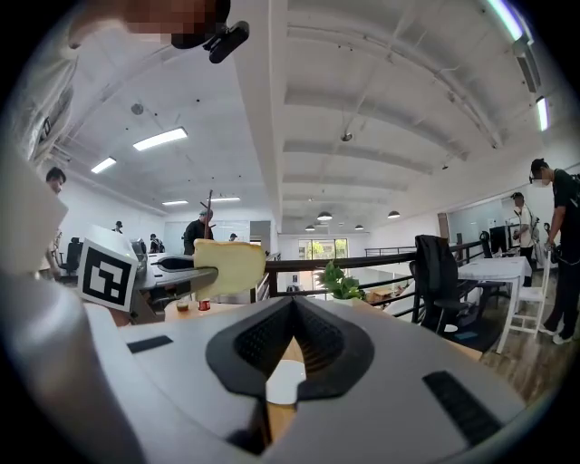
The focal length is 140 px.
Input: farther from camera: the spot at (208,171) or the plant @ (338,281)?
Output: The spot at (208,171).
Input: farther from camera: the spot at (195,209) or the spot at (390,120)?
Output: The spot at (195,209).
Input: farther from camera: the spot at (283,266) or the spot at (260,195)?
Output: The spot at (260,195).
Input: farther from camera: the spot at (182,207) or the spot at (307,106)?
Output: The spot at (182,207).
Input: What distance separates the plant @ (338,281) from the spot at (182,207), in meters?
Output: 7.05 meters.
